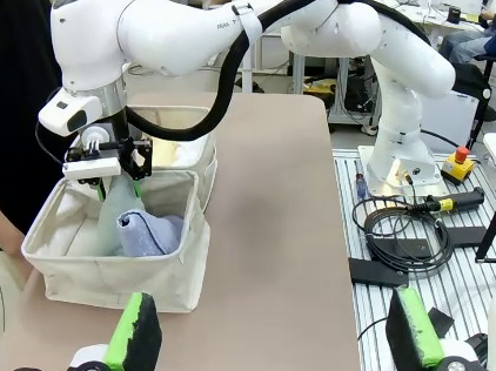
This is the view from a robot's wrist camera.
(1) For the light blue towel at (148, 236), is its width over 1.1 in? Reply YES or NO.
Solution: YES
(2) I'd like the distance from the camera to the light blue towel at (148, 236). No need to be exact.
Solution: ~23 in
